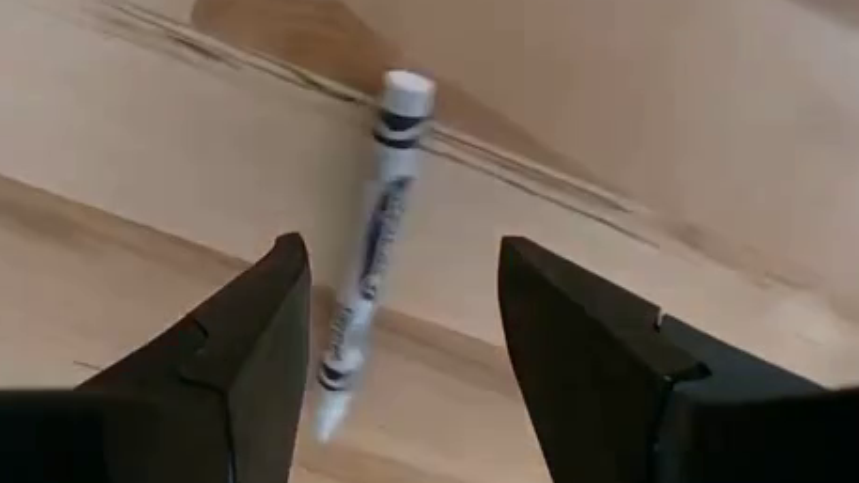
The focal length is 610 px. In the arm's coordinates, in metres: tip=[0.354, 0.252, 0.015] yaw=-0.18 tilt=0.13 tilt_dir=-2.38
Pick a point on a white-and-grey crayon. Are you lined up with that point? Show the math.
White-and-grey crayon: at (408, 94)
Spot straight below the gripper: (414, 207)
Offset right in the image: about -0.002 m
Offset up in the image: about 0.026 m
Image right, in the arm's axes = (cos(yaw), sin(yaw)) = (cos(-0.18), sin(-0.18)) = (0.984, -0.179)
Image up, in the arm's axes = (-sin(yaw), cos(yaw)) = (0.179, 0.984)
Move = offset right * image right + offset up * image up = -0.002 * (0.984, -0.179) + 0.026 * (0.179, 0.984) = (0.003, 0.026) m
Goal = tip + move = (0.354, 0.252) + (0.003, 0.026) = (0.357, 0.278) m
Distance to move = sqrt(0.003^2 + 0.026^2) = 0.026 m
Lined up (within 0.02 m)? 0.026 >= 0.02, so no
